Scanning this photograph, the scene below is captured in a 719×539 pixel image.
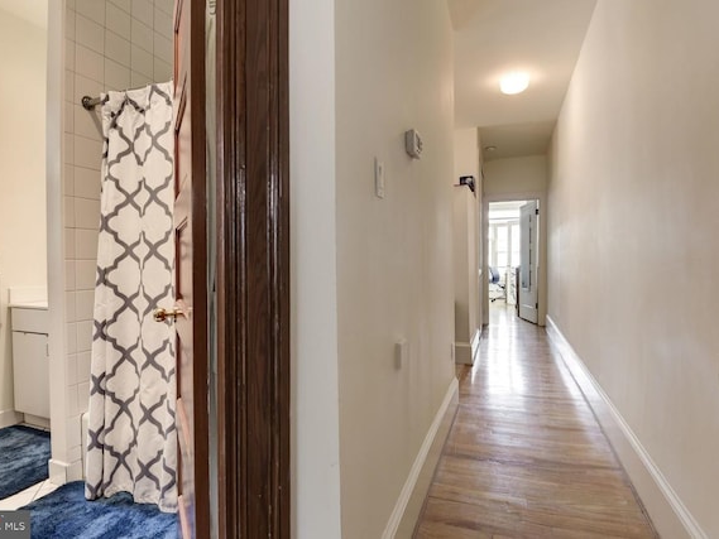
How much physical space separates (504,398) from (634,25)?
8.03ft

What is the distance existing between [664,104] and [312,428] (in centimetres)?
184

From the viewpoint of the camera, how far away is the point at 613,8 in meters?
2.39

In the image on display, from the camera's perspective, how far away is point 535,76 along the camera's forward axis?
376cm

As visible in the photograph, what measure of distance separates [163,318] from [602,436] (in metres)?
2.52

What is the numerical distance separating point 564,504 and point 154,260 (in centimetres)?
212

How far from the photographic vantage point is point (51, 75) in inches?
74.2

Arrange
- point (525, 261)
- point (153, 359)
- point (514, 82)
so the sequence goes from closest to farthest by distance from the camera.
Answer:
point (153, 359) < point (514, 82) < point (525, 261)

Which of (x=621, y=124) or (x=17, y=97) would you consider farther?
(x=17, y=97)

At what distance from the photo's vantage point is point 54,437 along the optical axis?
6.30ft

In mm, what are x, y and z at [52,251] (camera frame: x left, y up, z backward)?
(1501, 86, -1906)

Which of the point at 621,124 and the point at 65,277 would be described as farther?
the point at 621,124

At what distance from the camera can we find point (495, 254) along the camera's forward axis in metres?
14.0

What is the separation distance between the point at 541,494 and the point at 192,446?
1622mm

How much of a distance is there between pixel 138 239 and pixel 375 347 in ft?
4.35

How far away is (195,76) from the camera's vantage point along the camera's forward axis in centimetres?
97

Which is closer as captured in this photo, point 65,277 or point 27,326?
point 65,277

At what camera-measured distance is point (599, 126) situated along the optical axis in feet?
8.99

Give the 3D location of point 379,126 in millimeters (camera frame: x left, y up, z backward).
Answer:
(-61, 437, -1227)

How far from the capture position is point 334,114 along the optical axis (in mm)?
918

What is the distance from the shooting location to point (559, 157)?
472 cm

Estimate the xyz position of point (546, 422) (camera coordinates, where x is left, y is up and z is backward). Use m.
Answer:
(-1.22, -1.00, -2.64)

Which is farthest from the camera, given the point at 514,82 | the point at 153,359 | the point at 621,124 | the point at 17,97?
the point at 514,82
